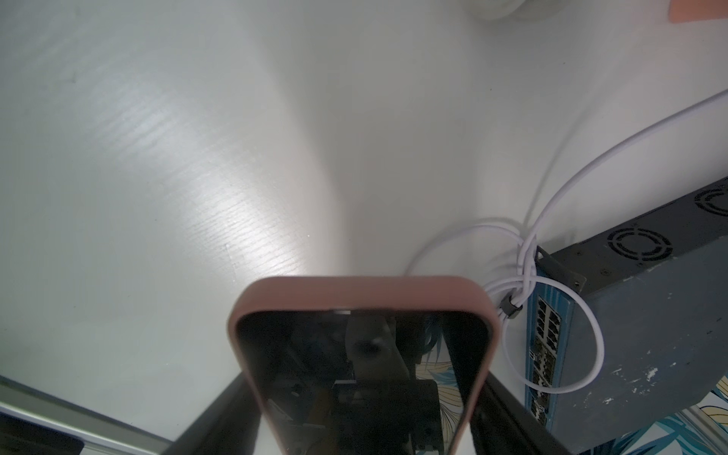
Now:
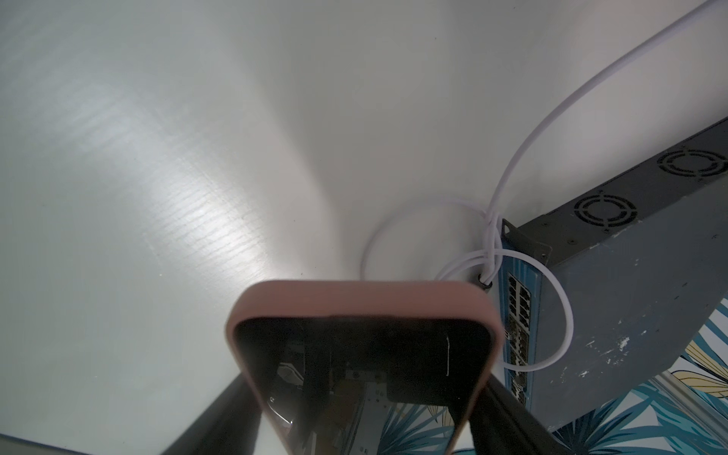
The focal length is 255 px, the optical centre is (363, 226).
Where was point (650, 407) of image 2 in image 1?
[675, 442]
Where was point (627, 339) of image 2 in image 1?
[655, 370]
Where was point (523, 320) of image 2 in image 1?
[551, 343]
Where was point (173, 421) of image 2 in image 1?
hidden
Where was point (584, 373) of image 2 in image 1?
[608, 400]
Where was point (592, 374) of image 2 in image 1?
[616, 402]
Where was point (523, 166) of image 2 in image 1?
[560, 199]
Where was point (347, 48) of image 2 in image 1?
[414, 98]
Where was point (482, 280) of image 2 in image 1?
[513, 302]
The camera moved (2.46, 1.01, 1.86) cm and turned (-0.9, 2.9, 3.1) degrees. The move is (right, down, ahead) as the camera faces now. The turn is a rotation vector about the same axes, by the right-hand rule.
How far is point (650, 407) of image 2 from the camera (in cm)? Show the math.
In image 1: (675, 442)
Lens distortion: small, but non-square pixels can throw off triangulation
Depth ~ 61.4 cm
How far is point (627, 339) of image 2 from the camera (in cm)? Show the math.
In image 1: (655, 370)
Lens distortion: small, but non-square pixels can throw off triangulation
Depth ~ 31.4 cm
